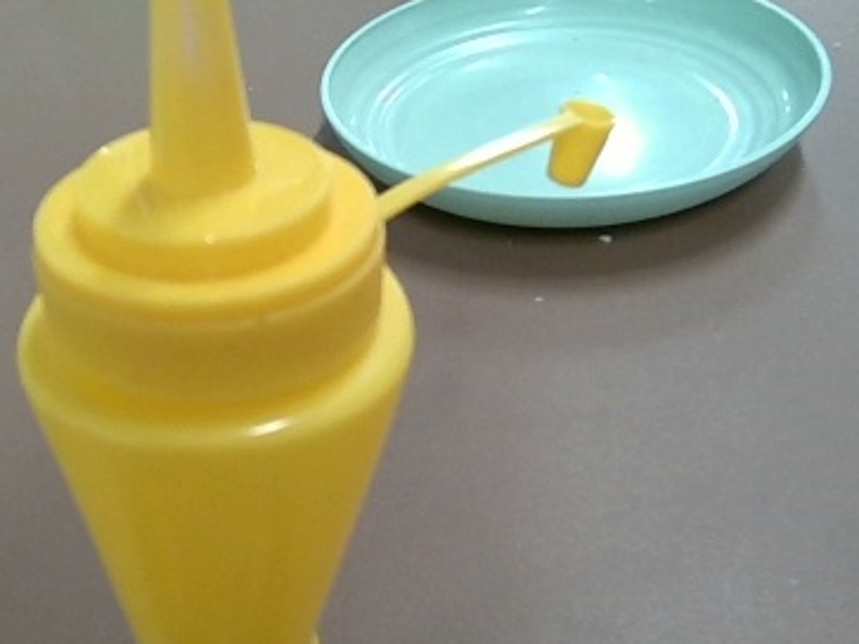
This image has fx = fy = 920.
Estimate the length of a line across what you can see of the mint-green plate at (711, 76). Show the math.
True span ≈ 18.8 cm
Edges: (323, 98), (827, 98)
Apparent span = 827 − 323 = 504 px
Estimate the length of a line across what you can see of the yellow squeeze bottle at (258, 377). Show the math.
True span ≈ 3.8 cm
Edges: (53, 448), (410, 326)
Apparent span = √((410 − 53)² + (448 − 326)²) = 377 px
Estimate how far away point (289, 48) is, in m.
0.475
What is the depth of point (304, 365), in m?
0.088
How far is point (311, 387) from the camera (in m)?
0.090
